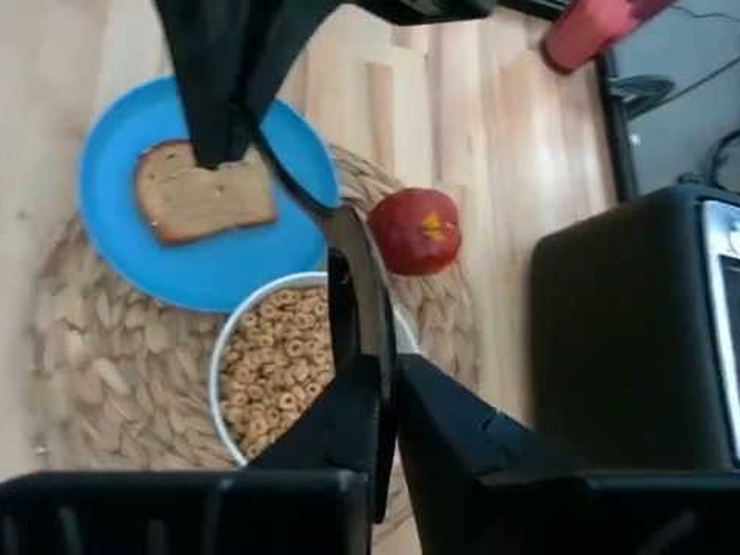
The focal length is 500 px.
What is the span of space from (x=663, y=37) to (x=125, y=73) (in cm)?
246.4

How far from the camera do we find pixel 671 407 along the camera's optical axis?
14.33 inches

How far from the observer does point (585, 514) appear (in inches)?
1.52

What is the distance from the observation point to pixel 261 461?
0.195 ft

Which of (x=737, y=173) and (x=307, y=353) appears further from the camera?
(x=737, y=173)

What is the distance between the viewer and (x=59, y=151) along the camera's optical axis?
37.8cm

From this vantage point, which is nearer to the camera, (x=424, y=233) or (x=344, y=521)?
(x=344, y=521)

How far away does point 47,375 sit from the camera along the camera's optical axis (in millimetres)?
332

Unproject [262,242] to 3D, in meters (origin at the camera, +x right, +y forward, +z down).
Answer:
(-0.089, 0.409, -0.028)

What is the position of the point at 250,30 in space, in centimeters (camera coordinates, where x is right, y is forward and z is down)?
(-3.4, 14.0, -7.0)

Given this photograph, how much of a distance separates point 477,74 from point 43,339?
1.662 feet

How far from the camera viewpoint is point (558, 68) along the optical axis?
62.9cm

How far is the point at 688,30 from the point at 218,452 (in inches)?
108.41

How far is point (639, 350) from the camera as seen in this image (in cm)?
39.3

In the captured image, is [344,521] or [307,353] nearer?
[344,521]

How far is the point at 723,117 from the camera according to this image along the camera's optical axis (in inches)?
87.42

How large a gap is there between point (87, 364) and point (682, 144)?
2.327 meters

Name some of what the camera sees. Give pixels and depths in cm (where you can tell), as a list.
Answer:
- brown toast slice (170, 201): 37.7 cm
- small blue plate (127, 170): 36.8 cm
- thin metal spoon (361, 278)
- red apple (413, 228): 38.8 cm
